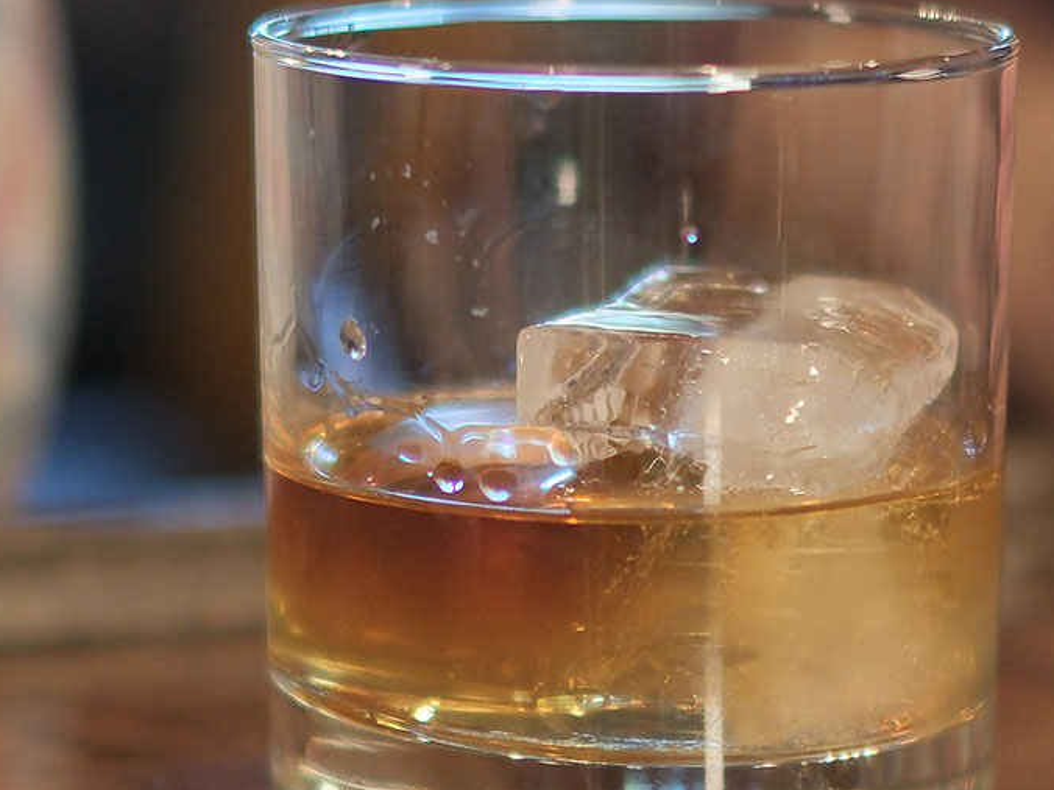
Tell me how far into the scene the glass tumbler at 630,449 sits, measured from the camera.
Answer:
About 41.9 cm
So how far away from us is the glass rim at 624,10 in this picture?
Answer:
About 47.2 cm
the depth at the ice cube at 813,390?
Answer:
About 42.0 cm
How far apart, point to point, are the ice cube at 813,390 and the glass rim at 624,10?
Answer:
About 6.9 cm
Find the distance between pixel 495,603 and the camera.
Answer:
About 41.9 cm
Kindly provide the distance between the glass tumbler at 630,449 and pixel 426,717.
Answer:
About 3.4 cm
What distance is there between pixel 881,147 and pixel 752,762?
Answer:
About 6.5 cm
